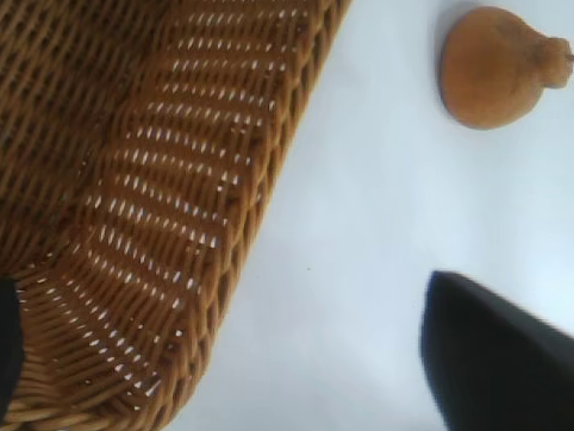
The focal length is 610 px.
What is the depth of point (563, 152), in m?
0.53
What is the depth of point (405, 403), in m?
0.45
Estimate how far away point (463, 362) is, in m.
0.10
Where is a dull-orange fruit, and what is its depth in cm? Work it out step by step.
Location: (498, 64)
Edges: (473, 127), (525, 22)
Size in the image = sqrt((525 - 473)^2 + (127 - 22)^2) = 117 px
Real size: about 7.3 cm
Depth = focal length * real size / size in the image = 610 * 7.3 / 117 = 38.1 cm
